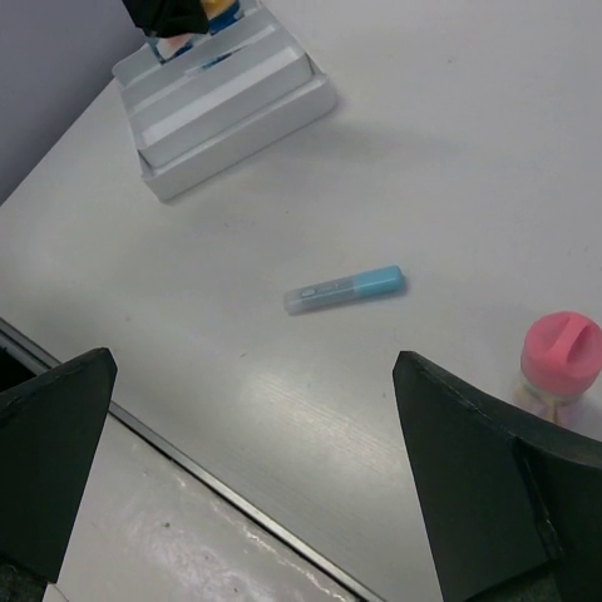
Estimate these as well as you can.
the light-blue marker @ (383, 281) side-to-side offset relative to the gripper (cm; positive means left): -10.9
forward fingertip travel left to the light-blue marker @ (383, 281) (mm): 226
